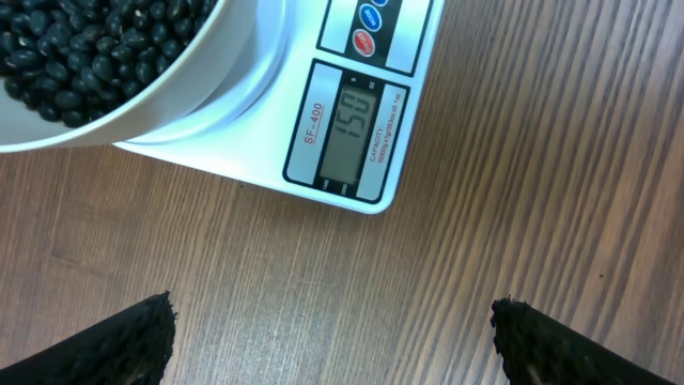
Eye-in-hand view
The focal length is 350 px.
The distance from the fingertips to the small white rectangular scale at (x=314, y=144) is 4.4 in.
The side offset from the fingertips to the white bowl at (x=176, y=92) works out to 2.1 in to the left.
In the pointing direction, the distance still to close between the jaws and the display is 4.5 in.
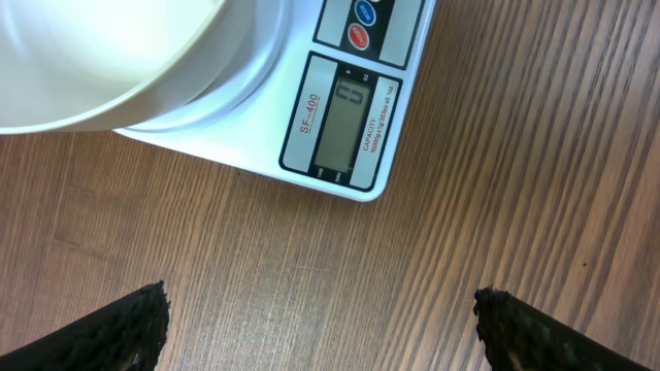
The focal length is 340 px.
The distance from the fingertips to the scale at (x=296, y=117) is 4.6 in.
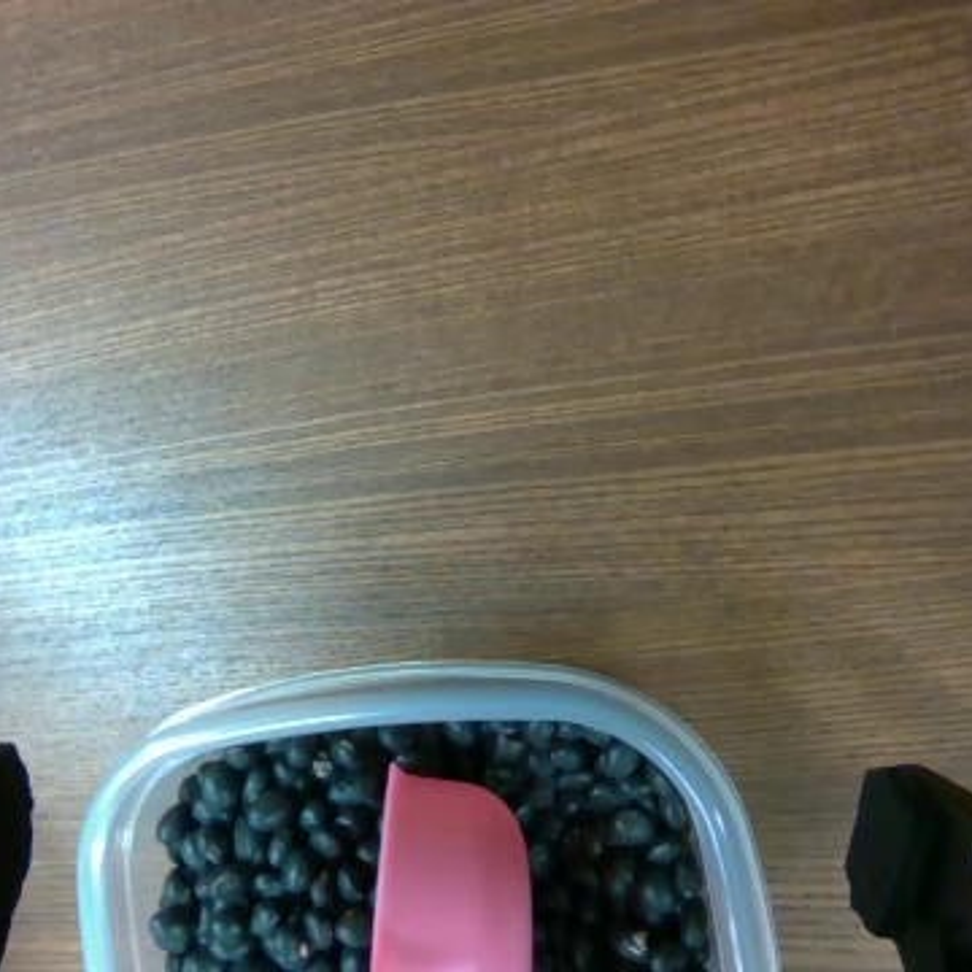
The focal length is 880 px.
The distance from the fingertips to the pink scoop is 4.4 in.
